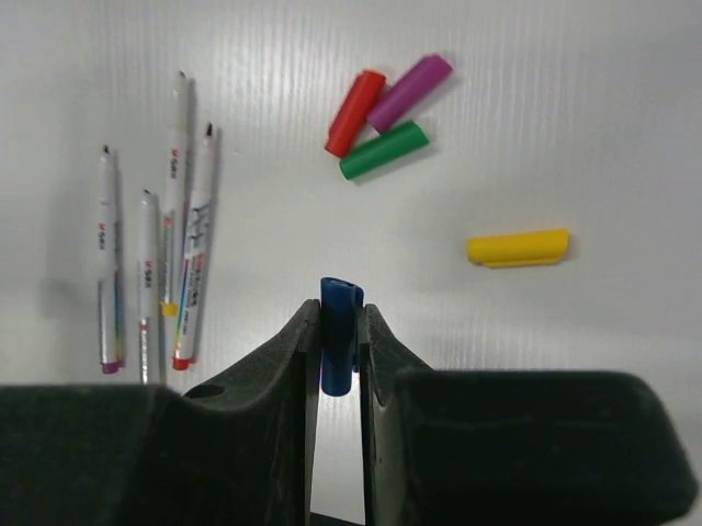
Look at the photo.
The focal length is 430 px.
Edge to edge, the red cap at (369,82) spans 12 mm.
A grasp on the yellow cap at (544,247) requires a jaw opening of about 14 mm.
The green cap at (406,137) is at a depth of 191 mm.
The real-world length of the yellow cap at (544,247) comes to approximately 41 mm.
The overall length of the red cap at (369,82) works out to 41 mm.
